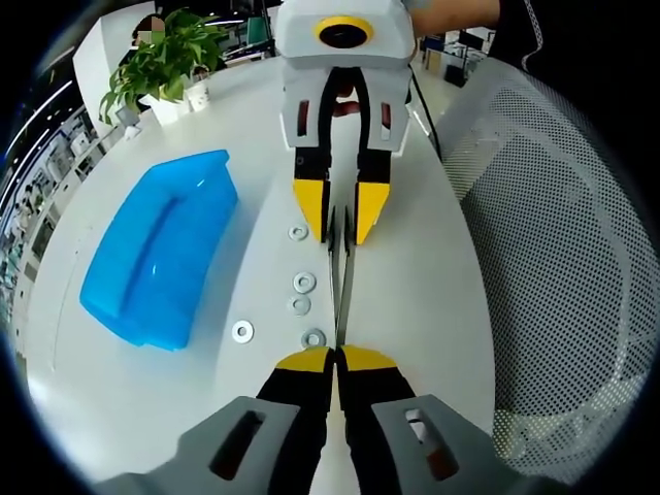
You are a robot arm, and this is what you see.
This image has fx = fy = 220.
depth from camera for the tweezers at (x=338, y=308)
A. 9.9 in
B. 5.4 in
B. 5.4 in
Please tell me the depth of the spot at (x=233, y=215) as seen from the camera.
A. 7.4 in
B. 16.1 in
C. 35.1 in
D. 3.4 in
A. 7.4 in
More than 20 in between the camera and the spot at (x=440, y=164)?
A. Yes
B. No
B. No
